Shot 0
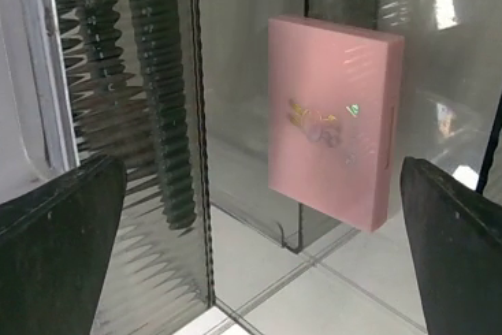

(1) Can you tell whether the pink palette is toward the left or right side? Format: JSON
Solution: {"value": "right"}
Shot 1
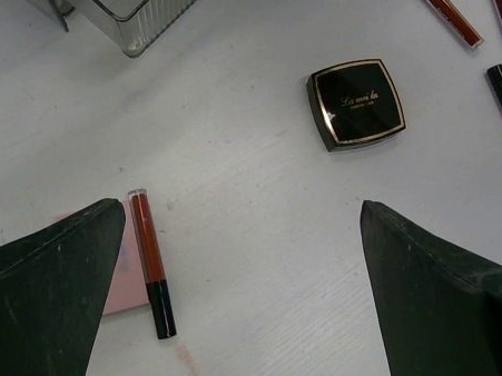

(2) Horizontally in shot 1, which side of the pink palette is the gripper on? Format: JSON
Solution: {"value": "right"}
